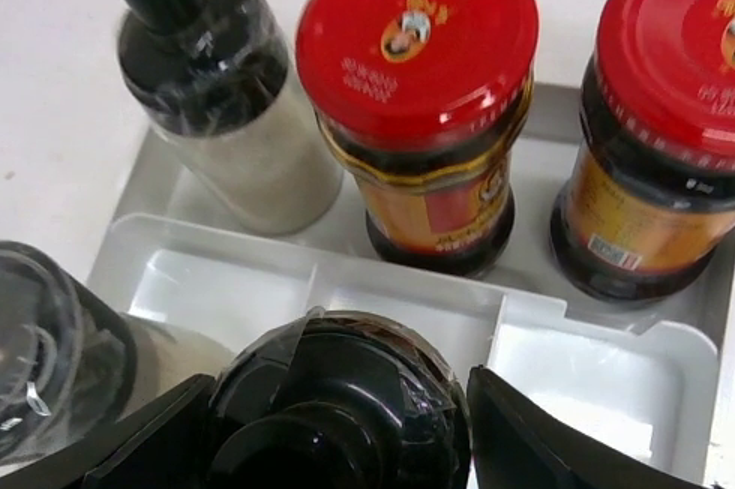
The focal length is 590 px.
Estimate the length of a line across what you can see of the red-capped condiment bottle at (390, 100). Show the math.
Real size ≈ 6.3 cm
Edges: (307, 91), (525, 115)
Size in the image = √((525 - 307)² + (115 - 91)²) = 219 px
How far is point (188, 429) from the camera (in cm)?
12.2
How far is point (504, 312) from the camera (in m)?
0.249
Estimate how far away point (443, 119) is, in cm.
14.9
